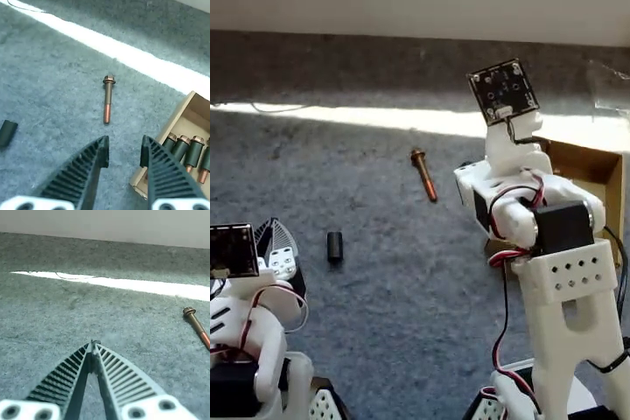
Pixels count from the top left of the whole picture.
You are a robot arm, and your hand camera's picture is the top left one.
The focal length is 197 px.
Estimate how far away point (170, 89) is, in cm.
32.6
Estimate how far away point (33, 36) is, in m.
0.336
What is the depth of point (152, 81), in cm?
32.8
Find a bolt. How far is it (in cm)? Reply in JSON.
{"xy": [108, 98], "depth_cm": 30.1}
